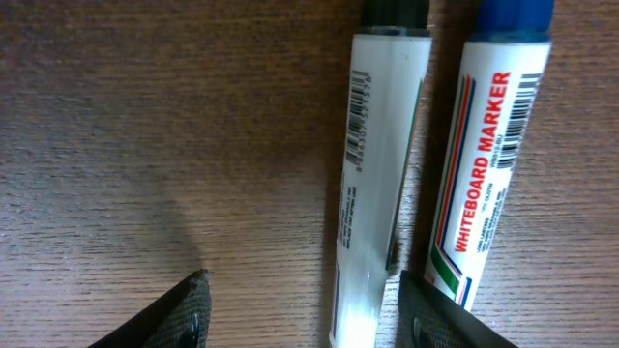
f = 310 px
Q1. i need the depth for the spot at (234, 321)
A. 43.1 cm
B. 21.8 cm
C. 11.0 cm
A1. C

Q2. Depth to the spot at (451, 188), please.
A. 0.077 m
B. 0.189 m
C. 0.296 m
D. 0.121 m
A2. A

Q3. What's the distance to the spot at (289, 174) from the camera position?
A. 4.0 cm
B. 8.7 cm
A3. B

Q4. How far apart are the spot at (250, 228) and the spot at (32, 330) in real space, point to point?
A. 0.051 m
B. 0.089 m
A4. B

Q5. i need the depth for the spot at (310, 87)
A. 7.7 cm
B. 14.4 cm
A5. A

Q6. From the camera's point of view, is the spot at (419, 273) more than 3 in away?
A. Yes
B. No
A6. A

